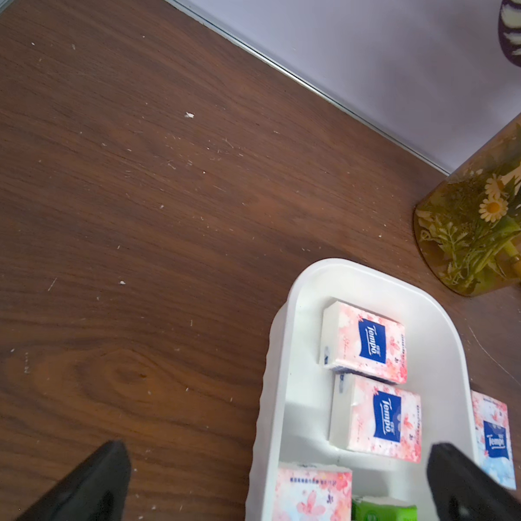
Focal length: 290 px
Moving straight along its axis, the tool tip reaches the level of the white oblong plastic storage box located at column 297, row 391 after 115 mm.
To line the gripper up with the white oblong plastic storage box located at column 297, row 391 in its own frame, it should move 11 mm right and 95 mm down.
